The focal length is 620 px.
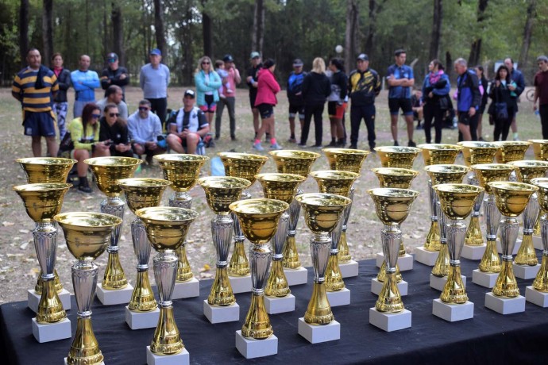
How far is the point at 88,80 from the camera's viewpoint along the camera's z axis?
10.1m

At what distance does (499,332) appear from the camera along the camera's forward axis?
2639mm

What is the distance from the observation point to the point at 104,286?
9.47 ft

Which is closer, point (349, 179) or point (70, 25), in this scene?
point (349, 179)

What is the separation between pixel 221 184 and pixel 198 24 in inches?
1510

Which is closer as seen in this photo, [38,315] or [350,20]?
[38,315]

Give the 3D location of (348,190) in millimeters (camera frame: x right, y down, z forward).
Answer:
(344, 39, 2885)

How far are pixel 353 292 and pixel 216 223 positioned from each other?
0.89m

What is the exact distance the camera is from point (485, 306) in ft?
9.67

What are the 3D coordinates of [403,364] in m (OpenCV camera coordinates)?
(0.50, 0.70, 2.40)

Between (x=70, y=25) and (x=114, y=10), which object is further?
(x=70, y=25)

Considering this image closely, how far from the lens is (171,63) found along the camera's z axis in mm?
47156

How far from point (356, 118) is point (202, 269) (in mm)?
6199

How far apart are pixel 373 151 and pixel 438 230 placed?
8.03m

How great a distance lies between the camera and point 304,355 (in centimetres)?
237

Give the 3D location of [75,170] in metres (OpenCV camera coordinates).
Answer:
(-2.63, -0.15, 8.23)

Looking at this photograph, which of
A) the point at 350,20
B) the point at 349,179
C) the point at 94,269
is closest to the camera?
the point at 94,269

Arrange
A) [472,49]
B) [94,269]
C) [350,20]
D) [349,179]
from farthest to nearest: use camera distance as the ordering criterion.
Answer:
[472,49], [350,20], [349,179], [94,269]

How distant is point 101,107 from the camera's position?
878cm

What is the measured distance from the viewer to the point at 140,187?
2.53 m

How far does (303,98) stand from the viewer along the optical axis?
36.8 feet

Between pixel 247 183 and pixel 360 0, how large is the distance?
31002 mm

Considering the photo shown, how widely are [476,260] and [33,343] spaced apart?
2490 millimetres
